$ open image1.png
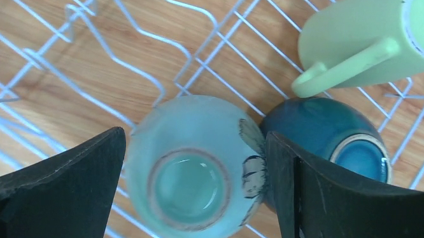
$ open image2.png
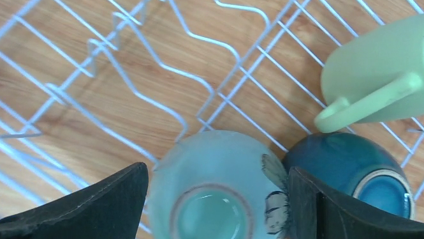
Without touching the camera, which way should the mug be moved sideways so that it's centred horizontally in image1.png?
left
